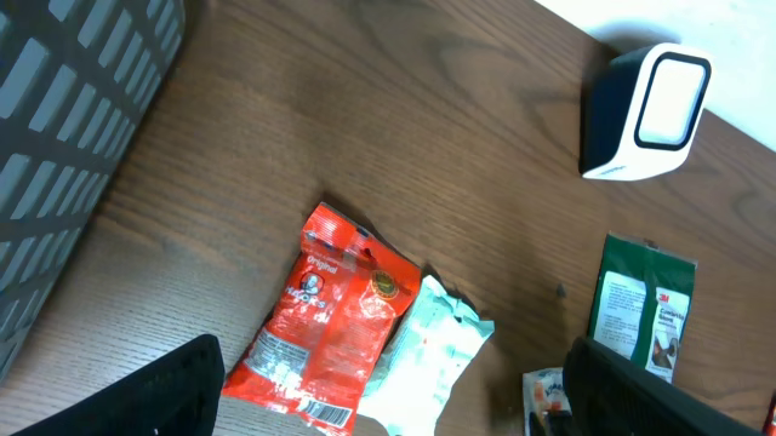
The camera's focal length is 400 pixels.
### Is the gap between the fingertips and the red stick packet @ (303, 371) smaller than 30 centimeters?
yep

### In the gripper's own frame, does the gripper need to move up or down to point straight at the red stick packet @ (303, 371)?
down

